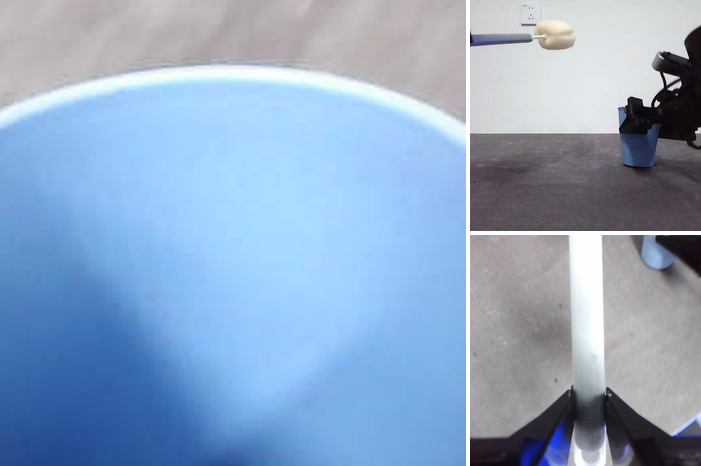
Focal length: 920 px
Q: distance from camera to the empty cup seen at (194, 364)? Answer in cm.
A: The empty cup seen at (194, 364) is at a depth of 13.2 cm.
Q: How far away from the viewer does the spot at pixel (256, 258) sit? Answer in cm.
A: Along the camera's viewing axis, the spot at pixel (256, 258) is 12.3 cm out.
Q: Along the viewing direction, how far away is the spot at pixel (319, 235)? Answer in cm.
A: The distance between the lens and the spot at pixel (319, 235) is 11.8 cm.
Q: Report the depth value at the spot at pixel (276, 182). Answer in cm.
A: The distance from the camera to the spot at pixel (276, 182) is 11.7 cm.
